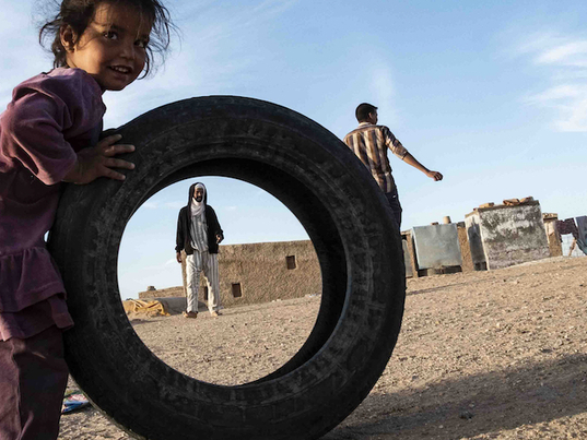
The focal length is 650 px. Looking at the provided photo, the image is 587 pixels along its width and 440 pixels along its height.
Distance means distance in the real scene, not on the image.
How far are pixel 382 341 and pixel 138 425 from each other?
852 mm

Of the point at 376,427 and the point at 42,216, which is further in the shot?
the point at 376,427

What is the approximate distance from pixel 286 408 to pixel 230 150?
0.86 metres

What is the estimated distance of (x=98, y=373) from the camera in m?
1.89

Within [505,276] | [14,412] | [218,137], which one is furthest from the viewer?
[505,276]

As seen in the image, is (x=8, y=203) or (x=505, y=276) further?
(x=505, y=276)

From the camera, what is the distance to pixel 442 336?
4.67 meters

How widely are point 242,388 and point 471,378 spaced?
147 centimetres

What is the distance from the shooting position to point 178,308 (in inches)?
663

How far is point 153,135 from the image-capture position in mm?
2090

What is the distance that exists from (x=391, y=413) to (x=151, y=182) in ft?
4.47

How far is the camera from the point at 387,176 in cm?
690

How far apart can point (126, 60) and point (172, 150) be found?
41 cm

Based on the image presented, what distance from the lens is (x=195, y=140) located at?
214 cm

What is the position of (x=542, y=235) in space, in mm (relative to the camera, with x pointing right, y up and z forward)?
(7223, -412, 19834)

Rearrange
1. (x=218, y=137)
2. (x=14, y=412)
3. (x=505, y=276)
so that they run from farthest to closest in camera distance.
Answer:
(x=505, y=276) > (x=218, y=137) > (x=14, y=412)

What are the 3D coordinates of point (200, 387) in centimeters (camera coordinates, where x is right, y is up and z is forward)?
(-29, -51, 202)

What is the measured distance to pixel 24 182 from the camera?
6.43 feet

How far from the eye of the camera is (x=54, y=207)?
2009 mm

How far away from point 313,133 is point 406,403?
49.6 inches

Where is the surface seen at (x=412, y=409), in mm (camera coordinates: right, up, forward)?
(465, -749, 2692)

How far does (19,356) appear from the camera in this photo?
71.7 inches
